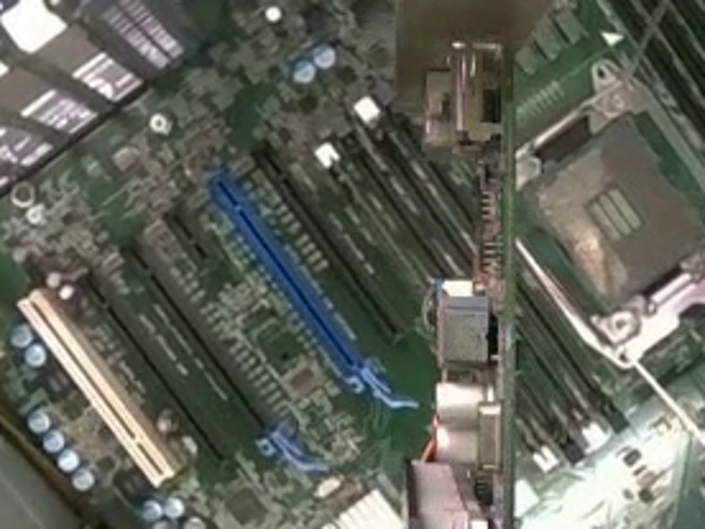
Has pixel (683, 175) got more than 0.8 metres of space between it and the camera?
No
Length of the straight line joining the CPU socket at (629, 218) and pixel (601, 126)? Reply in plain English.
distance from the CPU socket at (629, 218) to pixel (601, 126) is roughly 0.037 metres
Is the CPU socket at (629, 218) in excess of 0.27 metres from the lens?
Yes
For pixel (1, 44) and pixel (685, 397), which is farther from the camera? Reply in plain English.
Measured from the camera, the farther of pixel (1, 44) and pixel (685, 397) is pixel (685, 397).
How much distance separates the camera from pixel (287, 415)? Reply in plain English.
In camera coordinates, pixel (287, 415) has a depth of 0.387 metres.
depth from camera for pixel (77, 106)
Reply in plain English.
Pixel (77, 106) has a depth from the camera of 0.357 metres.
How far is pixel (182, 131) located from pixel (1, 44)? Reply in plain English.
The vector from pixel (182, 131) to pixel (1, 44) has a length of 0.112 metres.
